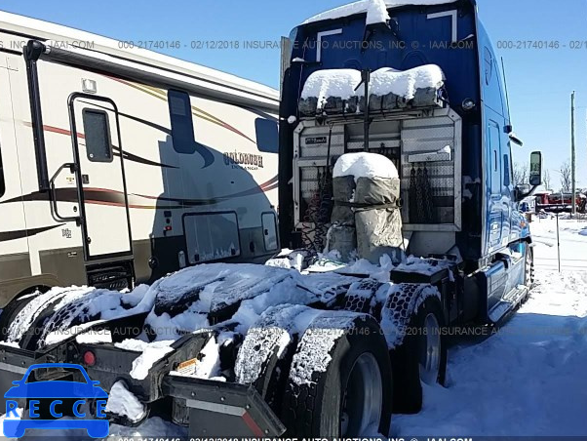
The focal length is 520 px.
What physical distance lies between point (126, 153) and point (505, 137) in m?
4.92

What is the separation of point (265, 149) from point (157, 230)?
3.07 m

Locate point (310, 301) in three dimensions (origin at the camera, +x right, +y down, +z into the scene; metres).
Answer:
(0.12, 0.59, 3.80)

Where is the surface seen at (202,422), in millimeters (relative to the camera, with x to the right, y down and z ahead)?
(-450, 999, 2596)

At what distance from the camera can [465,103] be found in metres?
5.48

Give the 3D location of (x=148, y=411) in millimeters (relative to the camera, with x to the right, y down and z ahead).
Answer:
(-743, 978, 2701)

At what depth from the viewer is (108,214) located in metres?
6.04

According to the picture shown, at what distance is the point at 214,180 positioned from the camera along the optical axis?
7816 mm

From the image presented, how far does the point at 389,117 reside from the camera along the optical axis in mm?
5625

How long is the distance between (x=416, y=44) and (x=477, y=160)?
1.48 meters

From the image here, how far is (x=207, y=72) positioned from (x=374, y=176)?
3.78 m

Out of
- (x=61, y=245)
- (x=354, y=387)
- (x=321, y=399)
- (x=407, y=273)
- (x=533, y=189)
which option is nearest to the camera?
(x=321, y=399)

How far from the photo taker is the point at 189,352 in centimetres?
290

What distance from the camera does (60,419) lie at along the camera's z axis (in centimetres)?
315

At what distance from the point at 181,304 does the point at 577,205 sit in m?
39.5

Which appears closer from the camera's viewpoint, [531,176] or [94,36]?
[94,36]

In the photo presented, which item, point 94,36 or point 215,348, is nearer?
point 215,348

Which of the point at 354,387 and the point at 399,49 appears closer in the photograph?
the point at 354,387

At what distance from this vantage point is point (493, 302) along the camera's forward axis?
6.39 metres

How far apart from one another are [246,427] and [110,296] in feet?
6.30

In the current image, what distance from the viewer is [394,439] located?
343 centimetres

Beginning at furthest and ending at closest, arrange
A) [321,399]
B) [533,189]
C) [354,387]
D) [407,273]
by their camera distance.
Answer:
[533,189], [407,273], [354,387], [321,399]

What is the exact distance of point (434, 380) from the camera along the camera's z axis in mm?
4361
